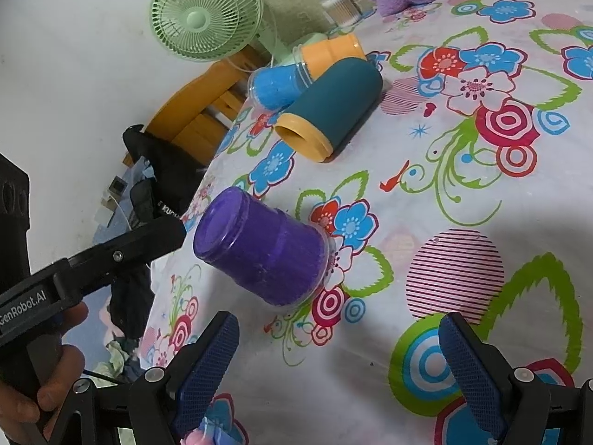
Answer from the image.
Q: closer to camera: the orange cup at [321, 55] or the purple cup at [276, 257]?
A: The purple cup.
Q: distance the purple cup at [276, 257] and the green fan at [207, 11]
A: 44.7 cm.
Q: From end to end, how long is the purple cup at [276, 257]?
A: 9.4 cm.
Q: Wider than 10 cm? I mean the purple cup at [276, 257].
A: Nope.
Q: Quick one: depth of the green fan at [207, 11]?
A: 32.2 cm.
